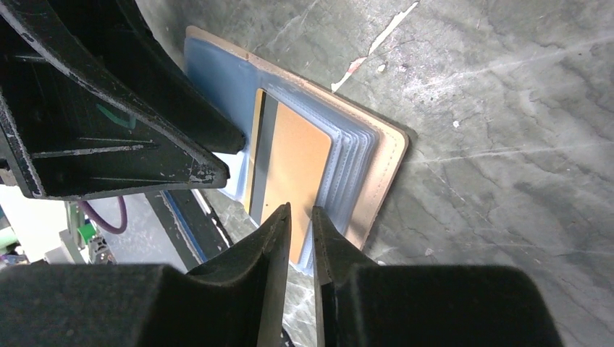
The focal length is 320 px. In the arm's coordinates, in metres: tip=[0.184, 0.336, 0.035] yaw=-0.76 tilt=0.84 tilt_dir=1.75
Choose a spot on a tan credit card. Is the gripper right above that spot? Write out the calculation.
Tan credit card: at (290, 144)
Going straight down, the gripper lands at: (332, 193)
Error right in the image ≈ -0.016 m
Error up in the image ≈ 0.028 m
Image right, in the arm's axes = (cos(yaw), sin(yaw)) = (cos(-0.76), sin(-0.76)) = (0.725, -0.689)
Image up, in the arm's axes = (-sin(yaw), cos(yaw)) = (0.689, 0.725)
Move = error right × image right + error up × image up = -0.016 × (0.725, -0.689) + 0.028 × (0.689, 0.725) = (0.008, 0.031) m
Target = tip + move = (0.184, 0.336) + (0.008, 0.031) = (0.192, 0.367) m
Distance to move = √(0.008² + 0.031²) = 0.032 m
Lined up (within 0.02 m)? 0.032 ≥ 0.02, so no
